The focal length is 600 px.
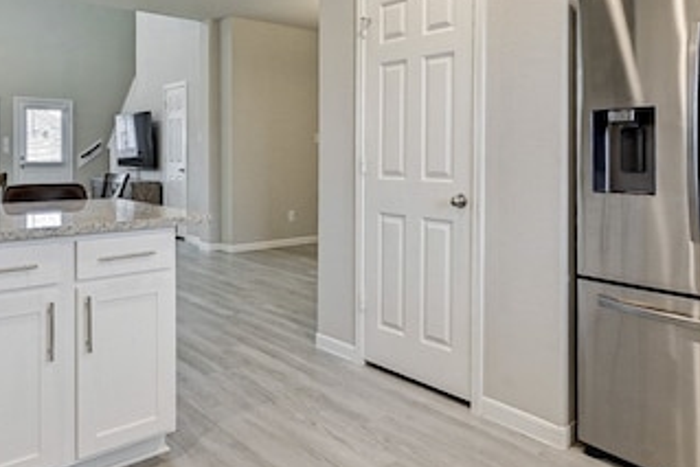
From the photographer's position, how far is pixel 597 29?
2.16m

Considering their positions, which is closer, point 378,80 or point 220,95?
point 378,80

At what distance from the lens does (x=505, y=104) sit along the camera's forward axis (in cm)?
251

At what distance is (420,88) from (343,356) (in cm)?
154

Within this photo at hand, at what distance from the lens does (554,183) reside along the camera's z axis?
2.37 metres

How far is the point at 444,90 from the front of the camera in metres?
2.77

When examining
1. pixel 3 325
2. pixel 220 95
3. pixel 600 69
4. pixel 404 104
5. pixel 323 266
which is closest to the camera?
pixel 3 325

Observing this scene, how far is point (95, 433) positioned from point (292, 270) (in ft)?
12.6

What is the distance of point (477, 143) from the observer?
263 cm

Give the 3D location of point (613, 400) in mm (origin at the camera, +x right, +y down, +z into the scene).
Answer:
(954, 593, 2265)

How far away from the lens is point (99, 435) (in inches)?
83.0

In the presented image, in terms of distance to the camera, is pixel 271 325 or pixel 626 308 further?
pixel 271 325

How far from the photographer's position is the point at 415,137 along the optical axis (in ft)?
9.64

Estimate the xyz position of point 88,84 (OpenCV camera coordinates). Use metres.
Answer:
(-4.98, -2.87, 11.13)

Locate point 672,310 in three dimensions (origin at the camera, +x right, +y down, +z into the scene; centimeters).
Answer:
(109, 25, 208)

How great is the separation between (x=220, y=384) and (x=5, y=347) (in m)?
1.30

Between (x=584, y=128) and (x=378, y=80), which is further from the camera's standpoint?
(x=378, y=80)

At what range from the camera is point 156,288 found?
7.16 ft

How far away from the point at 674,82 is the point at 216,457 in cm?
212

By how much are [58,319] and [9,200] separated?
1.35m

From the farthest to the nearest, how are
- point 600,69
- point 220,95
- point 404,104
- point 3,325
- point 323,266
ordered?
point 220,95, point 323,266, point 404,104, point 600,69, point 3,325

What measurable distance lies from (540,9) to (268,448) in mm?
2037

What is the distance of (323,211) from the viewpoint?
11.6 ft
